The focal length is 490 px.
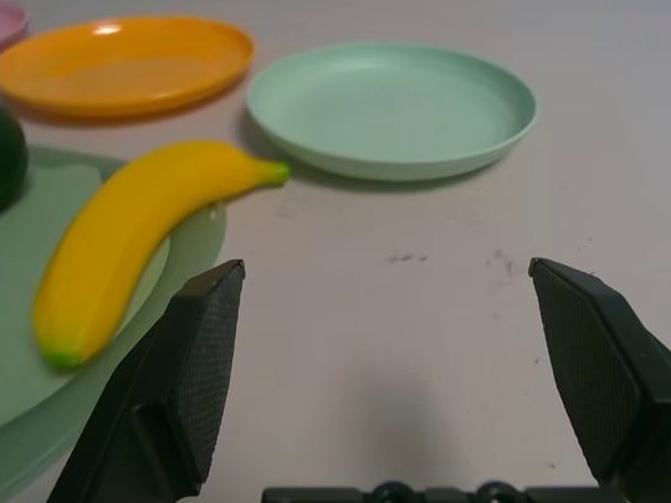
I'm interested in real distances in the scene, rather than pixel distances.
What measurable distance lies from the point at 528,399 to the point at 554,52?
37.2 cm

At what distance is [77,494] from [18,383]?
16.1 cm

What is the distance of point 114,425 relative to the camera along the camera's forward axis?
7.7 cm

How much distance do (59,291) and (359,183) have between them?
17.2 cm

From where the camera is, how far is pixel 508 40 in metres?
0.464

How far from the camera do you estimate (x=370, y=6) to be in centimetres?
53.4

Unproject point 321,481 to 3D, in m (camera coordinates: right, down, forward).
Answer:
(-0.005, 0.079, 0.169)

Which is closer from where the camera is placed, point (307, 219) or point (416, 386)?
point (416, 386)

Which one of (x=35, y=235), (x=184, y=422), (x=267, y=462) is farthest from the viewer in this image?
(x=35, y=235)

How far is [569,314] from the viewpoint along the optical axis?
4.09 inches

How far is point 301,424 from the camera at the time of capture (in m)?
0.186

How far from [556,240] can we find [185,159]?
0.195 metres

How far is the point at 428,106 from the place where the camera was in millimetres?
362

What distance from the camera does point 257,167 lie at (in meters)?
0.274

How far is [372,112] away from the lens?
1.175ft

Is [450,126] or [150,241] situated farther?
[450,126]

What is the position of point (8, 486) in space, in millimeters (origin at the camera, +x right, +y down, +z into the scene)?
(-112, 81, 169)

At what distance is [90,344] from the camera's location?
0.188 meters

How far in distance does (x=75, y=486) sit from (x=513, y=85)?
0.352m

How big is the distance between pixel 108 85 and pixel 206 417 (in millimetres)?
360

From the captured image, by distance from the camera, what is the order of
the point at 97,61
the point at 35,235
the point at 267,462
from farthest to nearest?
the point at 97,61 > the point at 35,235 > the point at 267,462

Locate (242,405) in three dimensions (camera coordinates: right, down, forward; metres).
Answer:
(-0.036, 0.060, 0.193)
